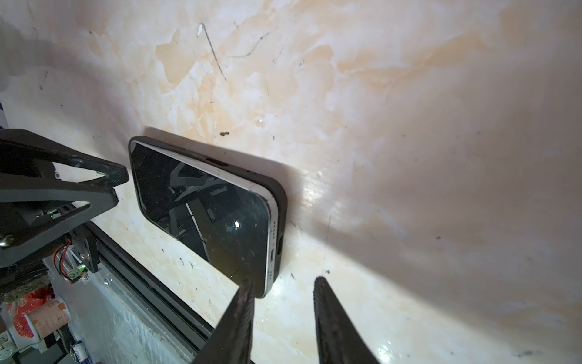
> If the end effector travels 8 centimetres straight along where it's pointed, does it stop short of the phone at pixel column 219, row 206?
No
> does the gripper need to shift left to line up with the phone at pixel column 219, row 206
Yes
